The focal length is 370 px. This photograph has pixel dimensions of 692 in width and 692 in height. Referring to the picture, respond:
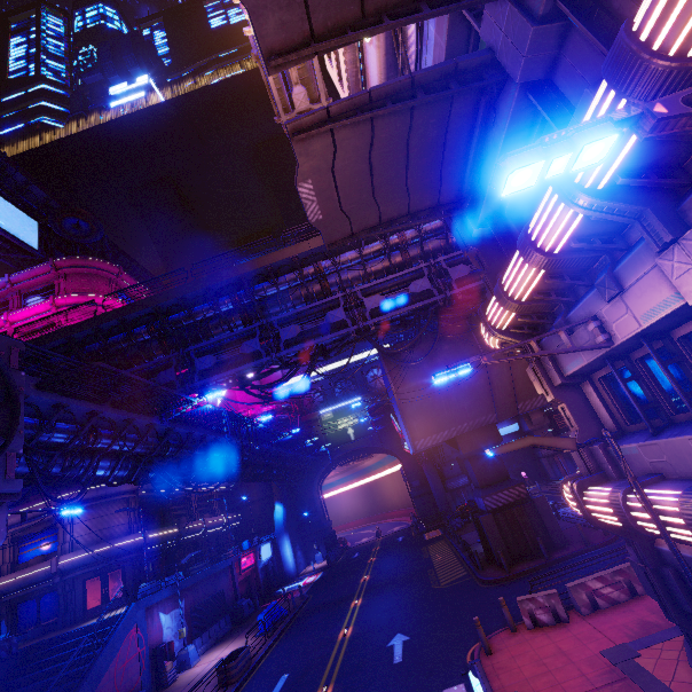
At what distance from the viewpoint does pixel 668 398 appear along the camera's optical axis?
665 centimetres

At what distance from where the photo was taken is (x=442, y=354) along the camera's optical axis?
2222 centimetres

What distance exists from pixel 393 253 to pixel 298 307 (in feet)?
21.0

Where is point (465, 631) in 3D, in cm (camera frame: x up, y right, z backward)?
(-1176, 494, -1529)

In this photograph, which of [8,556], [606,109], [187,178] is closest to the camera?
[606,109]

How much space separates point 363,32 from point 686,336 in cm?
703

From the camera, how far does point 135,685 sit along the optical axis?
65.1 feet

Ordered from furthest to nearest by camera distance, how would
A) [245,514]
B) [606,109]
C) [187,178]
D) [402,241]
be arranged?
[187,178] > [245,514] > [402,241] > [606,109]

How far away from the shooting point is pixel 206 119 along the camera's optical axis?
6335 centimetres

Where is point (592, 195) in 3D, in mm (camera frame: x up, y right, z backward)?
(2001, 3271, -4774)

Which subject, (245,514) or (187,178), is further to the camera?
(187,178)

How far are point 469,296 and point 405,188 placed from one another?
40.5 ft

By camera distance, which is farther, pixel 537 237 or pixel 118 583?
pixel 118 583

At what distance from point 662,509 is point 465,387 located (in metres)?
17.0

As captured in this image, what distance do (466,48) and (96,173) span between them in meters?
75.9

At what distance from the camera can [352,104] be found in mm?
6873

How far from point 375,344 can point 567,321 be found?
1284cm

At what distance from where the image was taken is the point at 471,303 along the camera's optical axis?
801 inches

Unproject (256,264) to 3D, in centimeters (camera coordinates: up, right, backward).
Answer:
(448, -488, -1990)

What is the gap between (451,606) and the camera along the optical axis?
724 inches

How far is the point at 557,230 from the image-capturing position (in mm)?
5699

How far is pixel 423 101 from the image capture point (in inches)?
269

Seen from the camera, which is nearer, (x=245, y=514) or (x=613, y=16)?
(x=613, y=16)
